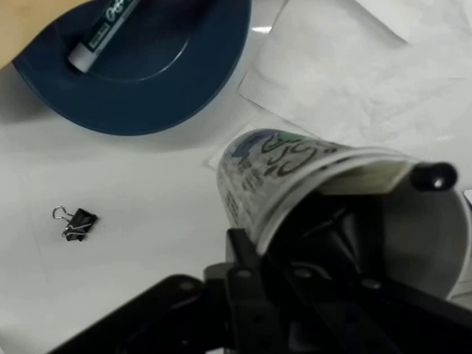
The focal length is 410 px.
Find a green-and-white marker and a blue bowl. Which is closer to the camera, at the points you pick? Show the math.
Green-and-white marker: pixel (91, 45), depth ≈ 33.0 cm
Blue bowl: pixel (161, 71), depth ≈ 36.5 cm
Compare the depths: 33.0 < 36.5
Closer: green-and-white marker
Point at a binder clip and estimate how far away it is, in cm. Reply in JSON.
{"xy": [81, 221], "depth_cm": 42.3}
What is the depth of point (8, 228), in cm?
41.8
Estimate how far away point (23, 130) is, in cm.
37.4
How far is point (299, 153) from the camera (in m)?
0.174
